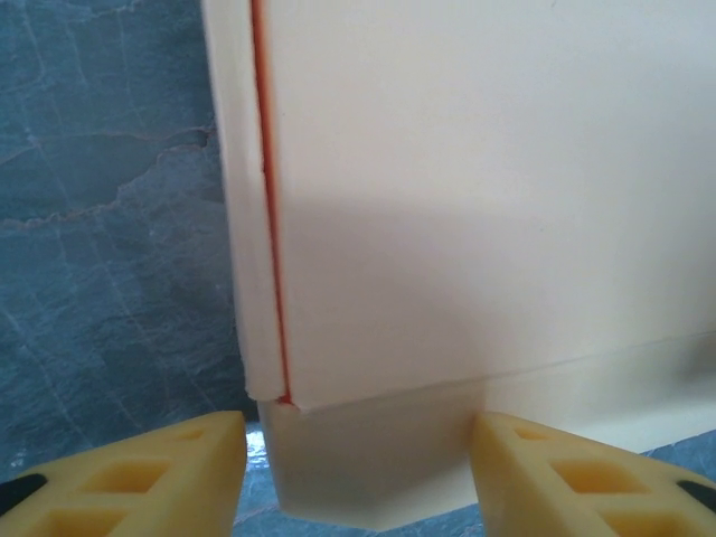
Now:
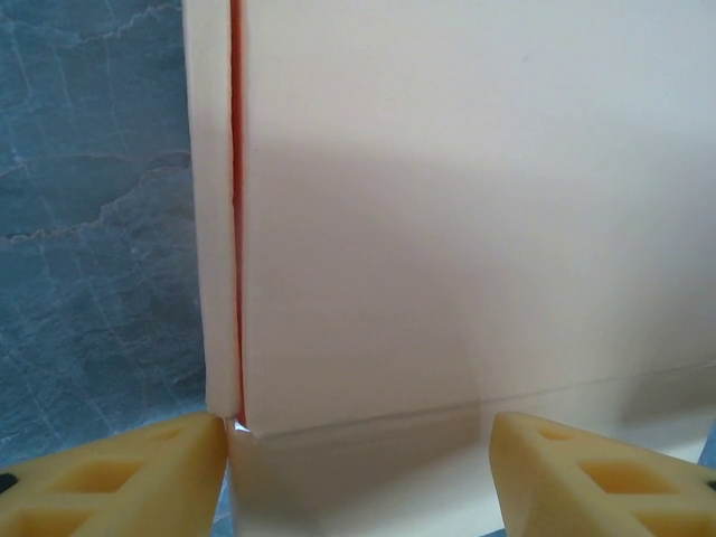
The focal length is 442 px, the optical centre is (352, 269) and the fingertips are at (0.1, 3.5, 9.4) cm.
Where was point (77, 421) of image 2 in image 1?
[98, 414]
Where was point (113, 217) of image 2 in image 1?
[130, 198]
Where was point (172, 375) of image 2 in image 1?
[195, 364]
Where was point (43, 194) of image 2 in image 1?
[58, 175]
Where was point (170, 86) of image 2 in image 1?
[186, 61]
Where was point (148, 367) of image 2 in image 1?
[169, 356]
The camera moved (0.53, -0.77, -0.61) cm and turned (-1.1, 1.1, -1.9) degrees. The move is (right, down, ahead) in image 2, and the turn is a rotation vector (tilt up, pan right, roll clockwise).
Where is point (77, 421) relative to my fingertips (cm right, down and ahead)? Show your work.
In image 1: (98, 414)
Lens distortion: small
Without the rotation = (98, 414) rotated by (1.1, -1.1, 1.9) degrees = (84, 398)
Disparity in y = 398 - 421 = -23 px
Pixels from centre = 398 - 269 = 129 px
Depth = (focal length × move down - pixels from centre × move ahead) / disparity = (442 × (-0.77) - 129 × (-0.61)) / (-23) = (-340.34 - (-78.69)) / (-23) = -261.65 / (-23) = 11.4 cm
Right of the camera = (x - centre x) × depth / focal length = (77 - 352) × 11.4 / 442 = -7.1 cm
Down from the camera = (y - centre y) × depth / focal length = (421 - 269) × 11.4 / 442 = 3.9 cm
Offset = (right, down, depth) - fingertips = (-7.1, 3.9, 11.4) - (0.1, 3.5, 9.4) = (-7.2, 0.4, 2.0) cm
Between the fingers? no
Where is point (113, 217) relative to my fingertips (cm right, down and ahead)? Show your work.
In image 1: (130, 198)
Lens distortion: small
Without the rotation = (130, 198) rotated by (1.1, -1.1, 1.9) degrees = (121, 181)
Disparity in y = 181 - 217 = -36 px
Pixels from centre = 181 - 269 = -88 px
Depth = (focal length × move down - pixels from centre × move ahead) / disparity = (442 × (-0.77) - (-88) × (-0.61)) / (-36) = (-340.34 - 53.68) / (-36) = -394.02 / (-36) = 10.9 cm
Right of the camera = (x - centre x) × depth / focal length = (113 - 352) × 10.9 / 442 = -5.9 cm
Down from the camera = (y - centre y) × depth / focal length = (217 - 269) × 10.9 / 442 = -1.3 cm
Offset = (right, down, depth) - fingertips = (-5.9, -1.3, 10.9) - (0.1, 3.5, 9.4) = (-6.0, -4.8, 1.5) cm
Between the fingers? no
